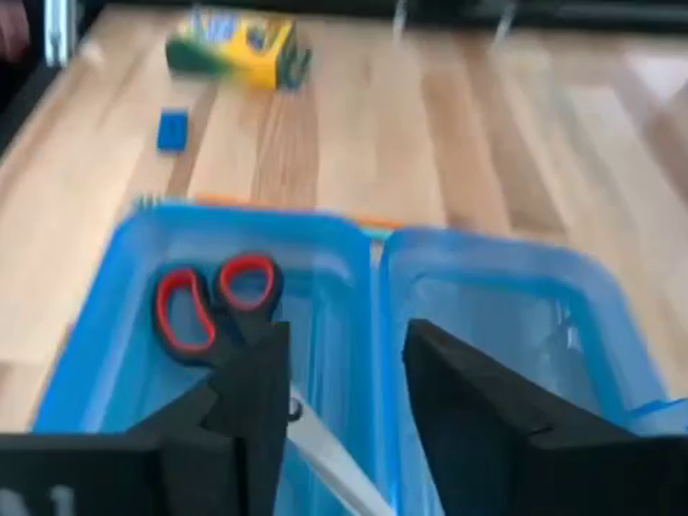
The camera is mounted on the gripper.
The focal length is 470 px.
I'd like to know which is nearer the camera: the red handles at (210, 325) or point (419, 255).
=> red handles at (210, 325)
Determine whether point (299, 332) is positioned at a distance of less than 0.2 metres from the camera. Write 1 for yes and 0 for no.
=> 0
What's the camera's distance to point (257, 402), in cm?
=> 6.8
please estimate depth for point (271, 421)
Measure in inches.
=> 3.0
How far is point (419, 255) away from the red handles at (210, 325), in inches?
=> 5.0
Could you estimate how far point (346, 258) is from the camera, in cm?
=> 27.7
